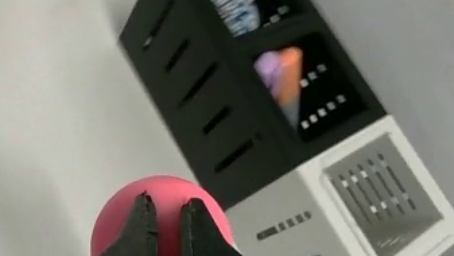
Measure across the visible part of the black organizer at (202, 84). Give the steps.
Physical size ≈ 16.2 cm
Edge pixels: (155, 104), (315, 8)
Size in the image = √((315 − 155)² + (104 − 8)²) = 187 px
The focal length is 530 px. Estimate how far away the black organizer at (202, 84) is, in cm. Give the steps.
Depth = focal length × physical size ÷ size in the image = 530 × 16.2 ÷ 187 = 45.9 cm
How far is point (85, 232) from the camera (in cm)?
42.2
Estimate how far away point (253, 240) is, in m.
0.440
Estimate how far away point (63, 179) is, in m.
0.433
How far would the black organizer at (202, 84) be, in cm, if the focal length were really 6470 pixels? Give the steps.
Depth = focal length × physical size ÷ size in the image = 6470 × 16.2 ÷ 187 = 560.5 cm
